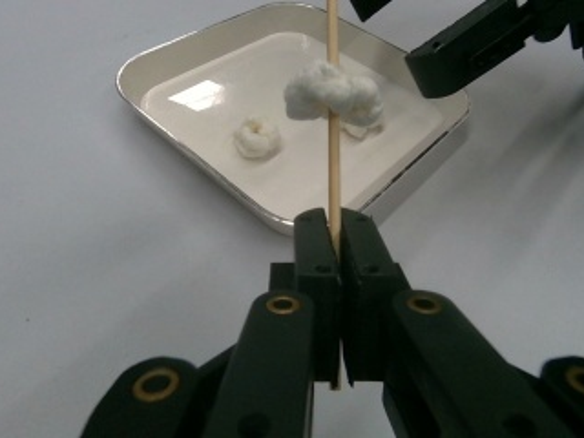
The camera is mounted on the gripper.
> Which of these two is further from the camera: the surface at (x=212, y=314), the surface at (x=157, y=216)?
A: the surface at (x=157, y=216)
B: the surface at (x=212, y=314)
A
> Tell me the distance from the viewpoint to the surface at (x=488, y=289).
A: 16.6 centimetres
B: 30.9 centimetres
A
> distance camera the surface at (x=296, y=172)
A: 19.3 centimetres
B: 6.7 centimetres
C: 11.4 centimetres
A
